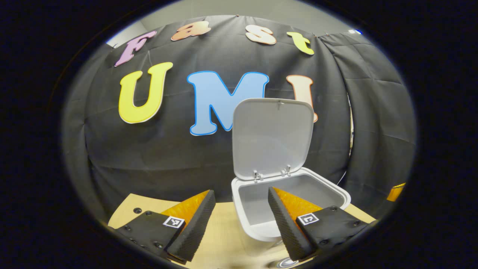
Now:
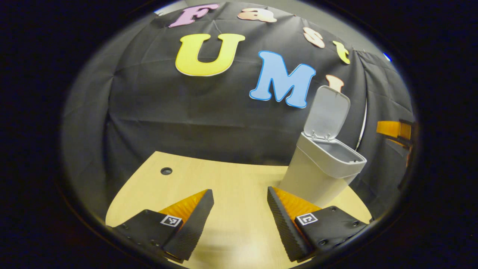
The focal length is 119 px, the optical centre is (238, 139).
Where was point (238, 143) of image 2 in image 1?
[197, 184]
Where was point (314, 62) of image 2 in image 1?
[265, 65]
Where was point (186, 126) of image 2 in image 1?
[145, 172]
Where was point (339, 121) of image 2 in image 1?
[304, 138]
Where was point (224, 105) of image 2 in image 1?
[169, 148]
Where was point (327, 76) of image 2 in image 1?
[288, 78]
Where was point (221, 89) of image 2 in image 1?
[162, 131]
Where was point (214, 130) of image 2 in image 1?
[169, 174]
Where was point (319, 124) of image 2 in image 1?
[265, 158]
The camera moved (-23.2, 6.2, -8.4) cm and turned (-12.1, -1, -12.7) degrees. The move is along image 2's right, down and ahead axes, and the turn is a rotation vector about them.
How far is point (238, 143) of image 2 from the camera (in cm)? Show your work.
In image 1: (197, 184)
Lens distortion: too large to triangulate
Depth by eye ≈ 65.0 cm
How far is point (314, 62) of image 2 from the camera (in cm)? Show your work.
In image 1: (265, 65)
Lens distortion: too large to triangulate
Depth by eye ≈ 49.3 cm
